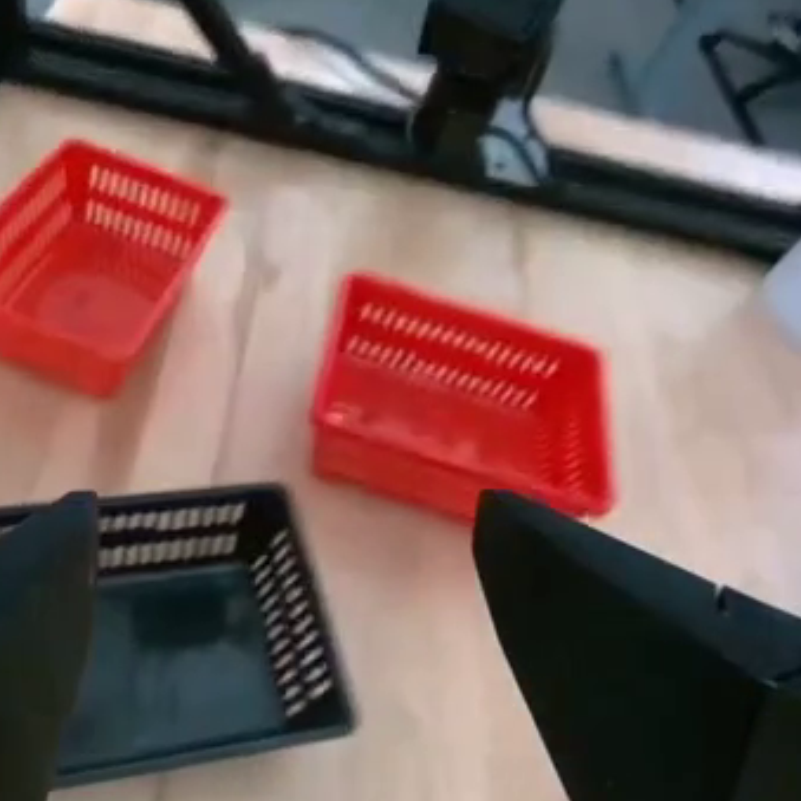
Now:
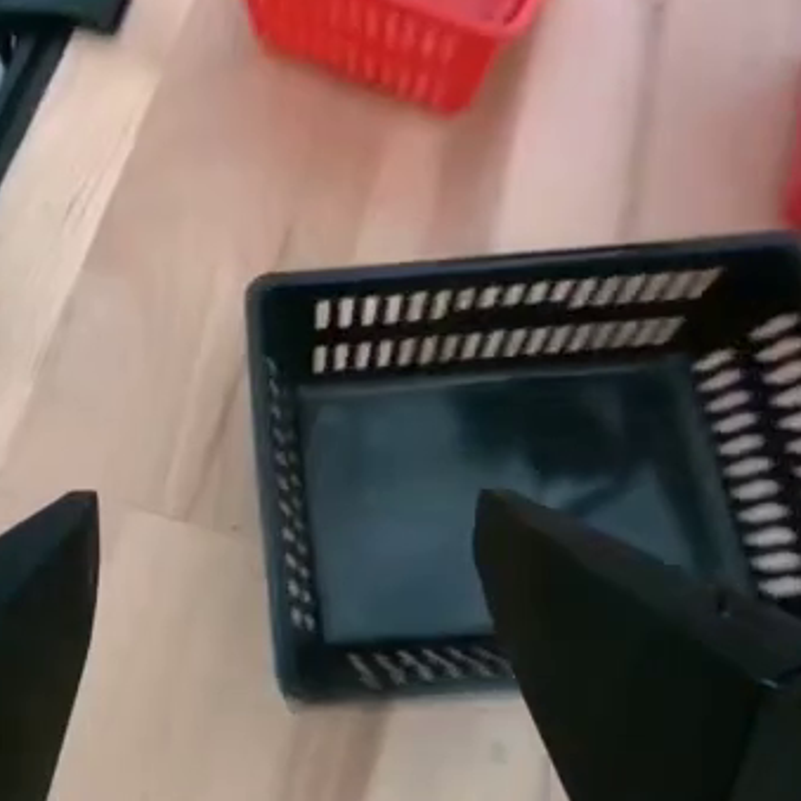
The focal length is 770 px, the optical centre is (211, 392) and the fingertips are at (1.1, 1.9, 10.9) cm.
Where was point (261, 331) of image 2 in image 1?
out of view
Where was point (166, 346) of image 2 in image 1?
out of view
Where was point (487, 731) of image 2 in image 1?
out of view
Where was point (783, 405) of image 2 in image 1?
[285, 588]
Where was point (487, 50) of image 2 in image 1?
[117, 366]
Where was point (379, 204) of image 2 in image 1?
[53, 458]
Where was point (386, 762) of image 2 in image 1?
out of view
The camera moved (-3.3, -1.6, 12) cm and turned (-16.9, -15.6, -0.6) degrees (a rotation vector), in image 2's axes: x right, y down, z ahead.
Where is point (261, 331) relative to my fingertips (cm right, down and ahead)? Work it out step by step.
Match in image 1: out of view, so can't triangulate
Estimated depth: about 20.5 cm
Right of the camera = (x - centre x) * depth / focal length = (261 - 211) * 20.5 / 770 = 1.3 cm
Down from the camera = (y - centre y) * depth / focal length = (331 - 392) * 20.5 / 770 = -1.6 cm
Offset = (right, down, depth) - fingertips = (1.3, -1.6, 20.5) - (1.1, 1.9, 10.9) = (0.2, -3.5, 9.6) cm
Between the fingers? no
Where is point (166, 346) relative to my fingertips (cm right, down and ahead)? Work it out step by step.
Match in image 1: out of view, so can't triangulate
Estimated depth: about 26.5 cm
Right of the camera = (x - centre x) * depth / focal length = (166 - 211) * 26.5 / 770 = -1.5 cm
Down from the camera = (y - centre y) * depth / focal length = (346 - 392) * 26.5 / 770 = -1.6 cm
Offset = (right, down, depth) - fingertips = (-1.5, -1.6, 26.5) - (1.1, 1.9, 10.9) = (-2.6, -3.5, 15.6) cm
Between the fingers? no
